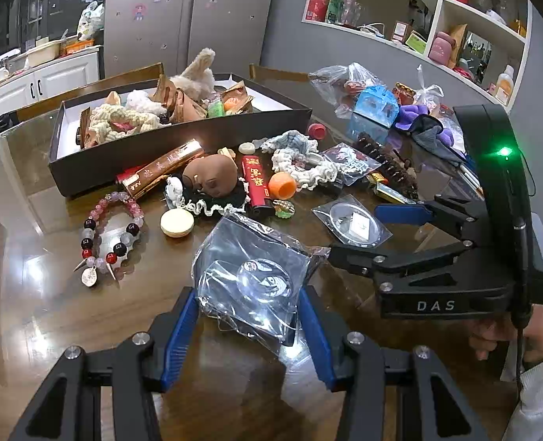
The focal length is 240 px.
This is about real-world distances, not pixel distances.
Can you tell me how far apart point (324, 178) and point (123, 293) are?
196mm

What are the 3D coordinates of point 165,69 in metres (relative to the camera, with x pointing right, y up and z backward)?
(-0.530, 0.801, -1.001)

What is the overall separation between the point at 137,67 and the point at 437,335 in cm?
139.6

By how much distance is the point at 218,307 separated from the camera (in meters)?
0.106

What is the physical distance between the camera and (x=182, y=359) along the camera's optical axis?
7.9 centimetres

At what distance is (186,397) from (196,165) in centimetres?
15.9

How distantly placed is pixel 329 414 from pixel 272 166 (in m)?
0.228

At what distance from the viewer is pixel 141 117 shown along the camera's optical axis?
0.202 meters

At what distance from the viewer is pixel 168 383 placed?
0.059m

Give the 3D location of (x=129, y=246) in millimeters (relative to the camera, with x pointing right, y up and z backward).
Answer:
(-97, -18, -146)

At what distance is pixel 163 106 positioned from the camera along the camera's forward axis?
0.239 metres

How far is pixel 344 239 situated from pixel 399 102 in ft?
1.929

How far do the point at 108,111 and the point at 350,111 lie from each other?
516mm

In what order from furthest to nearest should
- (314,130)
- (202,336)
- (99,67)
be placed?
(99,67), (314,130), (202,336)

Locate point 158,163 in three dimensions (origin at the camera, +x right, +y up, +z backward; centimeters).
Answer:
(-9.6, 5.0, -18.8)

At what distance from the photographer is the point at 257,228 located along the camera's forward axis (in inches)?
6.11

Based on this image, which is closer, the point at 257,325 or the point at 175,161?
the point at 257,325

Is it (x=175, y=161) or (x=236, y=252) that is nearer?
(x=236, y=252)

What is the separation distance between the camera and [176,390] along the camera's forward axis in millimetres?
97

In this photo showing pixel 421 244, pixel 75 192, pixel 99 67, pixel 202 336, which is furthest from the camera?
pixel 99 67

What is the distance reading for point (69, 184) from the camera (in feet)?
0.514

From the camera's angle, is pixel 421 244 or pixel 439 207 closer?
pixel 439 207

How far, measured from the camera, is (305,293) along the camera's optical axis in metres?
0.110
